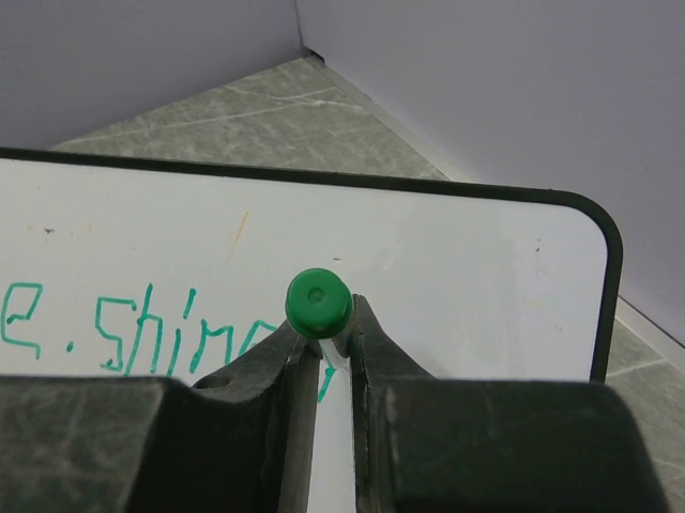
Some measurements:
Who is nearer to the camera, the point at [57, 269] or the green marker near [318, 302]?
green marker near [318, 302]
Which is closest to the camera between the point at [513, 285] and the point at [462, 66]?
point at [513, 285]
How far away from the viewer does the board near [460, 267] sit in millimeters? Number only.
181
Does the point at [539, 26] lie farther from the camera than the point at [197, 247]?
Yes
